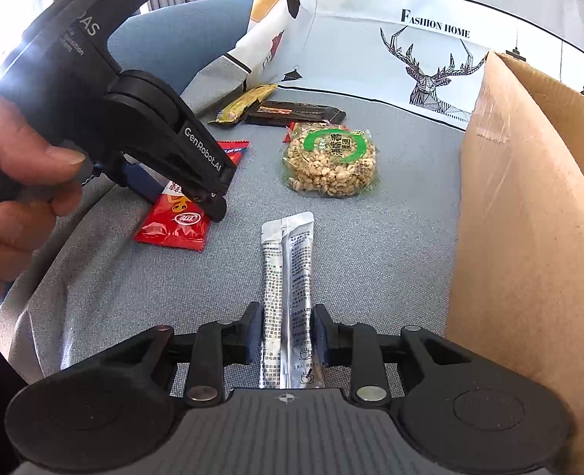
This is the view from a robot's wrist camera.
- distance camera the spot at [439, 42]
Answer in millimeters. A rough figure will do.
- 361 millimeters
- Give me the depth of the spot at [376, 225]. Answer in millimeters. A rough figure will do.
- 216 millimeters
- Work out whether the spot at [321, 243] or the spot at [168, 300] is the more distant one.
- The spot at [321, 243]
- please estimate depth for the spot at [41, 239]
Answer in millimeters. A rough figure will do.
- 96 millimeters
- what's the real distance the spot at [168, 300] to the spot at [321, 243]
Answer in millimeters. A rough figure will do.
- 115 millimeters
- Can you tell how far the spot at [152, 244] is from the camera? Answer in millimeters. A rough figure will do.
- 209 millimeters
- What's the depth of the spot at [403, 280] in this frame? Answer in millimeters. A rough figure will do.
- 183 millimeters
